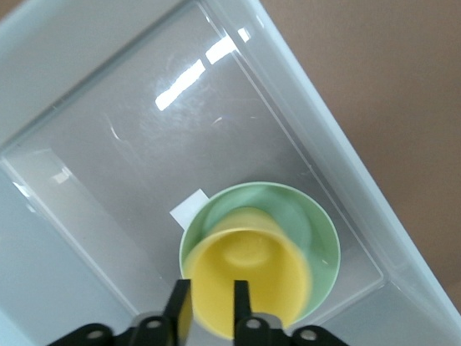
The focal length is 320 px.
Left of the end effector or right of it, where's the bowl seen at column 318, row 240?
The bowl seen at column 318, row 240 is positioned to the gripper's right.

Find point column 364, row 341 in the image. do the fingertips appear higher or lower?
In the image, the fingertips appear higher than point column 364, row 341.

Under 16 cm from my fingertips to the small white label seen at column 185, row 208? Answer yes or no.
Yes

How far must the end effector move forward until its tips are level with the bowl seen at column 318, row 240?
Moving straight along its axis, the tool tip reaches the level of the bowl seen at column 318, row 240 after 10 cm.

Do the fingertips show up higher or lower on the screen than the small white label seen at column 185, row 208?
The fingertips are lower in the image.

